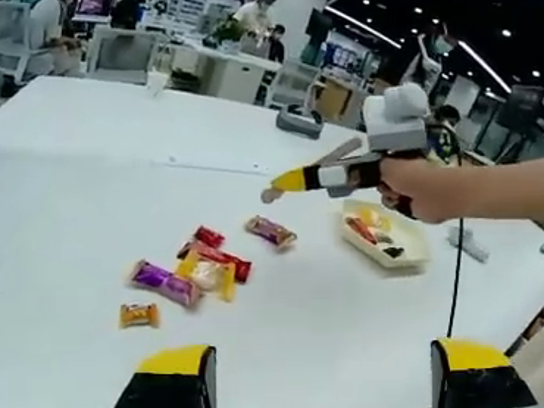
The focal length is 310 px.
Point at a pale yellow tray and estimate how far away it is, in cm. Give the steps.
Location: (405, 231)
Edge pixels: (341, 215), (428, 259)
Span in pixels = sqrt((428 - 341)^2 + (259 - 215)^2) = 97 px
Actual span: about 20.0 cm
Distance = focal length * actual span / span in pixels = 310 * 20.0 / 97 = 63.9 cm
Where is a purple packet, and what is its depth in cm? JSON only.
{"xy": [147, 276], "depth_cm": 30.2}
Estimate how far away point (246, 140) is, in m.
0.830
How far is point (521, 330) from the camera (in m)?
0.514
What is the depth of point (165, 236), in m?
0.391
